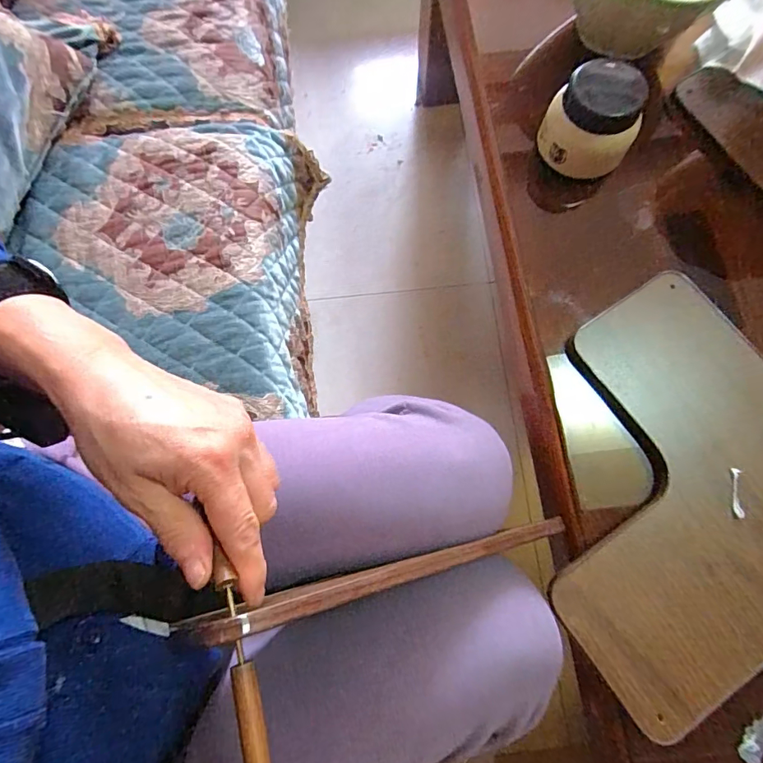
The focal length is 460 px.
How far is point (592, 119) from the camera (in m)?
0.38
